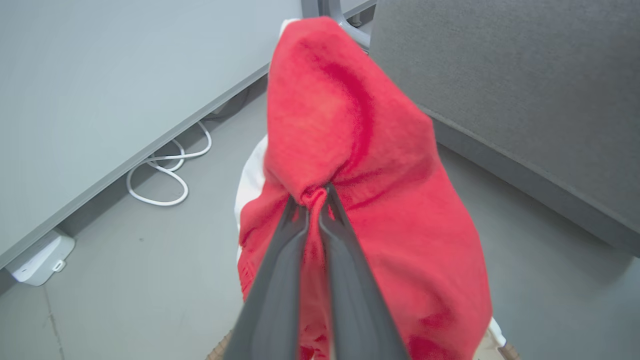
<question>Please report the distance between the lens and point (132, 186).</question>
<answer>49.0 cm</answer>
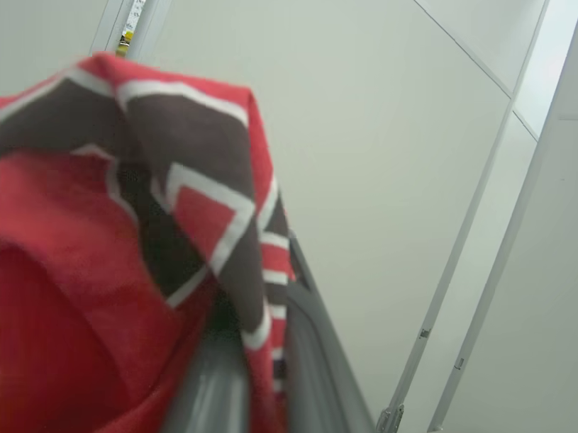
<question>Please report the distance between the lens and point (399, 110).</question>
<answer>81.2 cm</answer>
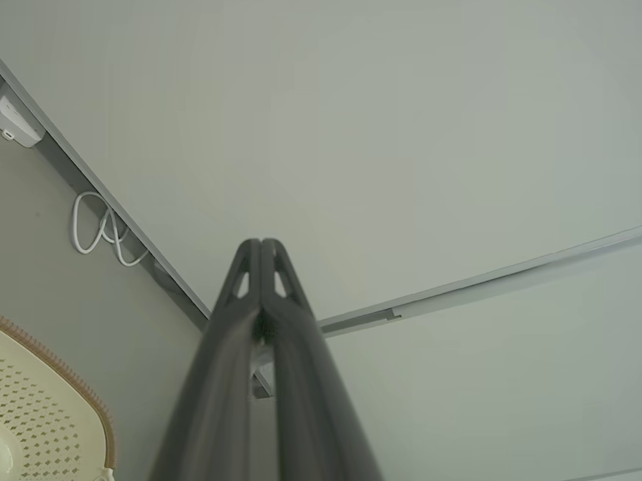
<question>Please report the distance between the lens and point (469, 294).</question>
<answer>89.0 cm</answer>
